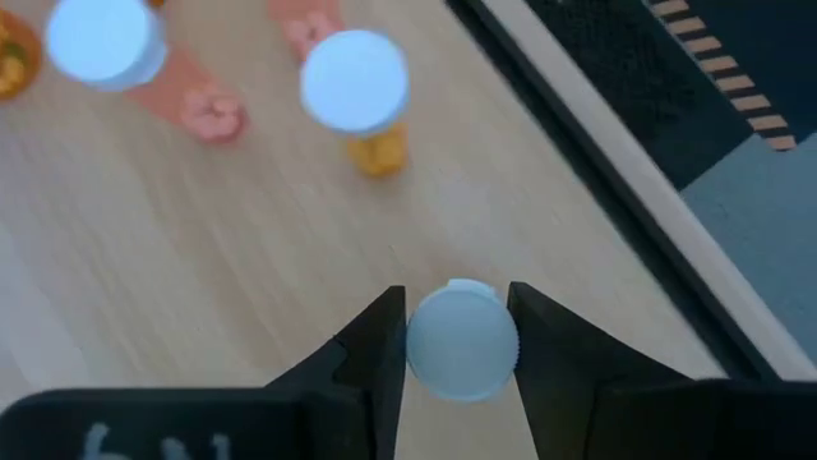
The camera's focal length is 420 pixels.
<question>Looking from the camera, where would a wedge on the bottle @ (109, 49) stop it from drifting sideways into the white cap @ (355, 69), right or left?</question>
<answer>right</answer>
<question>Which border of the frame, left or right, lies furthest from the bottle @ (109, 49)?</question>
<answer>right</answer>
